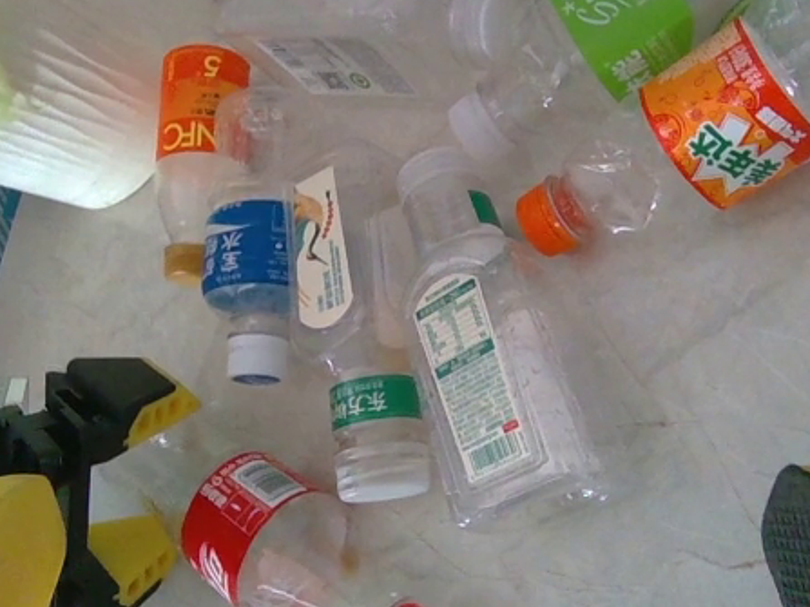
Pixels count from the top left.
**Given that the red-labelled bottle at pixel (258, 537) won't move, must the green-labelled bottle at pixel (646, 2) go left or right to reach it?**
left

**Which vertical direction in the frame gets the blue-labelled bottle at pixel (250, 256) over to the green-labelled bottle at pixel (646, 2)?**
up

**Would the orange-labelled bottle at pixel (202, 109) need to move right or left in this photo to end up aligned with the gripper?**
right

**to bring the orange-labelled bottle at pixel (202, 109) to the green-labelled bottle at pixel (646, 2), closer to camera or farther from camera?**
closer

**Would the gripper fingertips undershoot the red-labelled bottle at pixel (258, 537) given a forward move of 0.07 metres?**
Yes.

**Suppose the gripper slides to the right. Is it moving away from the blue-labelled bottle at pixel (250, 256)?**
Yes.

